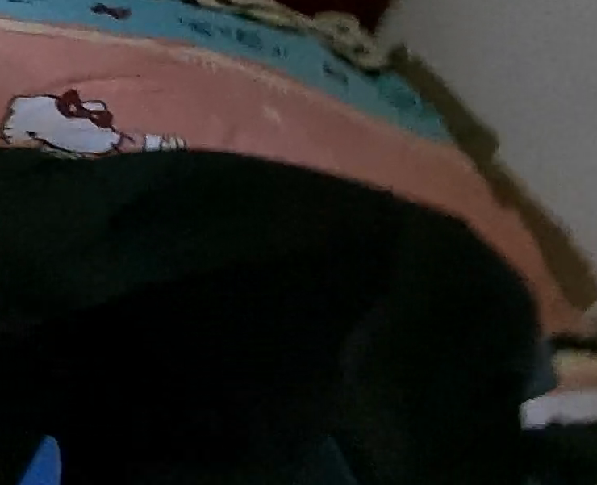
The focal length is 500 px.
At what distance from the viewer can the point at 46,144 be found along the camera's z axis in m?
0.451

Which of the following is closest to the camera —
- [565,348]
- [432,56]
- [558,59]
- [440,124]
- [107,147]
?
[107,147]

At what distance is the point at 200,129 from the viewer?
2.120 feet

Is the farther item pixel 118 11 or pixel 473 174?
pixel 473 174

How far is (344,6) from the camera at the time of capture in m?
1.528

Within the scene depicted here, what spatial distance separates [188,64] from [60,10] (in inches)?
9.93

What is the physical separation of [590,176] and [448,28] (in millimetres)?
666

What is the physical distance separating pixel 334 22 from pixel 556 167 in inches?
31.66

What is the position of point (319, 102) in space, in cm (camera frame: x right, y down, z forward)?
(5.1, -28.6, 98.8)

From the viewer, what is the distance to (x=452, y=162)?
113.3 centimetres

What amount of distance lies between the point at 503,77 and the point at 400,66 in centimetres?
40.7

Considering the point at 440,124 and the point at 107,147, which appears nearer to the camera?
the point at 107,147

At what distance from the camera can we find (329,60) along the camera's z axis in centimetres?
121.4

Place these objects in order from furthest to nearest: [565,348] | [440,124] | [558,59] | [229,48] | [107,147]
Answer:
[440,124], [558,59], [229,48], [565,348], [107,147]

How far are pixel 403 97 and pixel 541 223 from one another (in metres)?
0.482

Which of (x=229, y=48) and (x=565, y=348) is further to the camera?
(x=229, y=48)

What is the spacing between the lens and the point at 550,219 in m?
1.048

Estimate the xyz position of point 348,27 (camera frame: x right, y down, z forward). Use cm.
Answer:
(18.2, -67.7, 146.8)

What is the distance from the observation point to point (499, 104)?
1.213m

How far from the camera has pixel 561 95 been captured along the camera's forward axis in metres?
1.054

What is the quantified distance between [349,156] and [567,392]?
1.790 feet

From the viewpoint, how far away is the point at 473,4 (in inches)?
51.43

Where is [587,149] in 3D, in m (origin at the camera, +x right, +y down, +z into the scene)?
(0.672, -0.228, 0.986)
